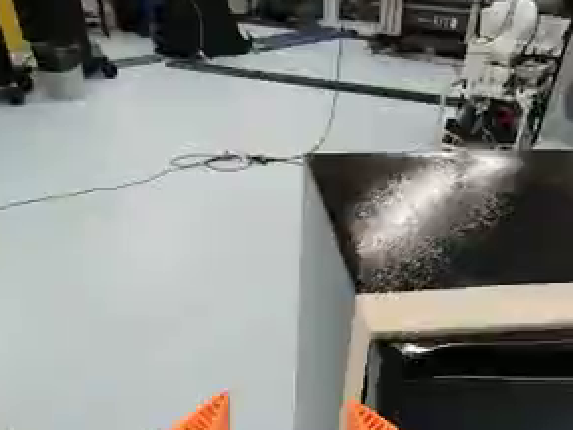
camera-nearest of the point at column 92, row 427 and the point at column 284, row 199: the point at column 92, row 427
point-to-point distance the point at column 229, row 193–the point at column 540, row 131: 7.7 feet
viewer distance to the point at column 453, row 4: 19.4 feet
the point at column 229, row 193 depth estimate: 8.5 feet
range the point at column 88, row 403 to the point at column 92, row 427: 0.3 feet
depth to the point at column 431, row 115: 13.1 feet
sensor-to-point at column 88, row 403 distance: 4.1 feet
